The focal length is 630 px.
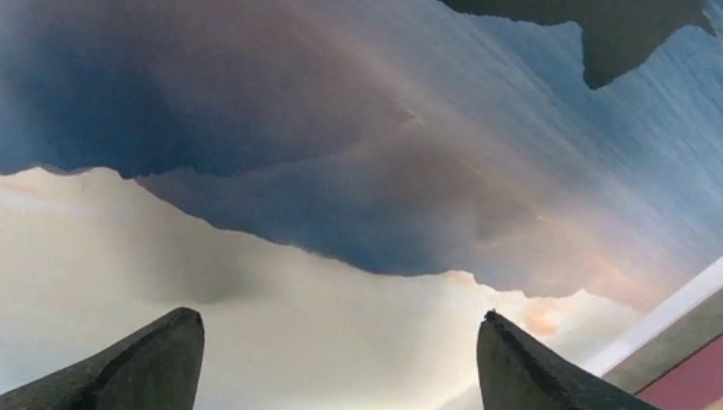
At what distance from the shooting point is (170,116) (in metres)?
0.127

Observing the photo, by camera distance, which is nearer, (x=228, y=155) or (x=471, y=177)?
(x=228, y=155)

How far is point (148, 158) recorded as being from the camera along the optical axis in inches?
5.17

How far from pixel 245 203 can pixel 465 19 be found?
0.205ft

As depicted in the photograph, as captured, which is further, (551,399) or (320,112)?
(320,112)

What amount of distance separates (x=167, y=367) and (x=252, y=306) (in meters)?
0.047

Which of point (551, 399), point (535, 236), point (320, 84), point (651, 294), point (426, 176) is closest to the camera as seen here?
point (551, 399)

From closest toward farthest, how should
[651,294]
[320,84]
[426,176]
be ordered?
[320,84], [426,176], [651,294]

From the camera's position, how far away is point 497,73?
13.9cm

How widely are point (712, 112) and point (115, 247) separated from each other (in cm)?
15.2

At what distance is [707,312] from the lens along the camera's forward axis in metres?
0.228

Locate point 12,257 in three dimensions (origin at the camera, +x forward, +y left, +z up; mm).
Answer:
(139, 78, -12)

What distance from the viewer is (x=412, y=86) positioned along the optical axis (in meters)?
0.136

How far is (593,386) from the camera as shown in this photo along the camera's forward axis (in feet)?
0.316

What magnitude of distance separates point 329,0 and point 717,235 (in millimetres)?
150

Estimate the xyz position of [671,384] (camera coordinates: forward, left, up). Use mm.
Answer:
(250, -127, -73)

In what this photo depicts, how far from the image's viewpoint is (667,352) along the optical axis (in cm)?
24.1

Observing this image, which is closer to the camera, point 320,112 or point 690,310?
point 320,112

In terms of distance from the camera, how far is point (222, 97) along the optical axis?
127 mm

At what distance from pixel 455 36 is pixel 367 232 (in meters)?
0.053

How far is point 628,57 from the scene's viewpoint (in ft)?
0.473

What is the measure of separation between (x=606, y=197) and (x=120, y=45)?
12.8 cm

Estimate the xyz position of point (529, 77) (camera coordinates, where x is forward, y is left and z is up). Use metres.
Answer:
(0.142, -0.038, 0.028)
